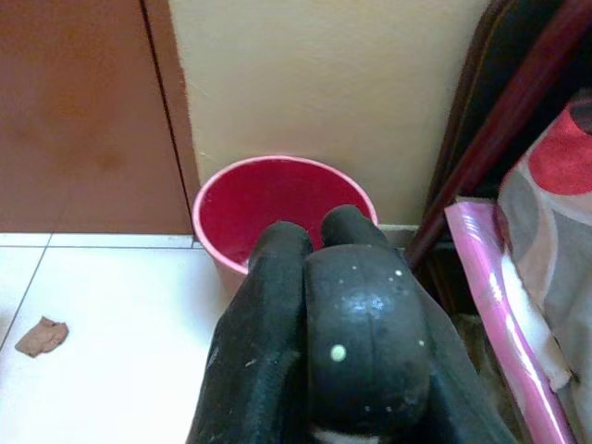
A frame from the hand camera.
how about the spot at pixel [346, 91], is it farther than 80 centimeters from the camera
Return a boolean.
False

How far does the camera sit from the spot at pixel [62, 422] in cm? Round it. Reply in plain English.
The spot at pixel [62, 422] lies at roughly 67 centimeters from the camera.

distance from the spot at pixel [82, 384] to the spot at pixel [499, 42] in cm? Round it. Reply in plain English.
The straight-line distance between the spot at pixel [82, 384] and the spot at pixel [499, 42] is 88 centimeters.

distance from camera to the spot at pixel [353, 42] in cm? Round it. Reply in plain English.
Looking through the camera, the spot at pixel [353, 42] is about 53 centimeters away.

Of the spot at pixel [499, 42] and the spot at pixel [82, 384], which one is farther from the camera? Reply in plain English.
As for the spot at pixel [82, 384] and the spot at pixel [499, 42], the farther away is the spot at pixel [82, 384].

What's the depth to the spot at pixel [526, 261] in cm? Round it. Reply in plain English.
The spot at pixel [526, 261] is at a depth of 49 centimeters.

